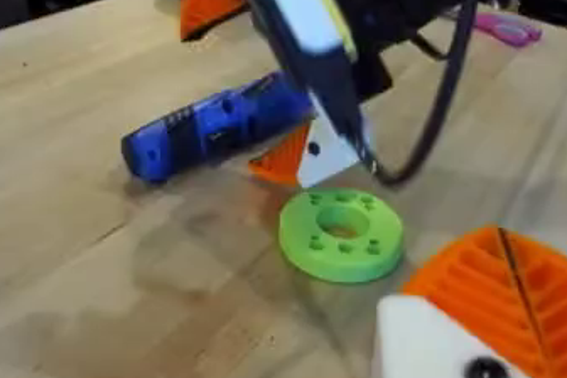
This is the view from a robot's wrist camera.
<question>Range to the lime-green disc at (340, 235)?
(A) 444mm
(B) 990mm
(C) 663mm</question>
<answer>(A)</answer>
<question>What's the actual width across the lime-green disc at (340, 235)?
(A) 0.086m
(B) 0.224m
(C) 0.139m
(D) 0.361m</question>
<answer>(A)</answer>
